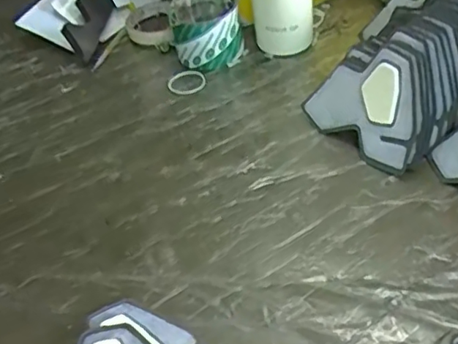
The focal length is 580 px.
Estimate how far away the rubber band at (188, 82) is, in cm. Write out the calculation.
Opposite edges: (167, 87), (205, 78)
Physical size ~ 4.5 cm
Apparent size = sqrt((205 - 167)**2 + (87 - 78)**2) = 39 px
Depth = focal length * physical size / apparent size = 580 * 4.5 / 39 = 66.9 cm
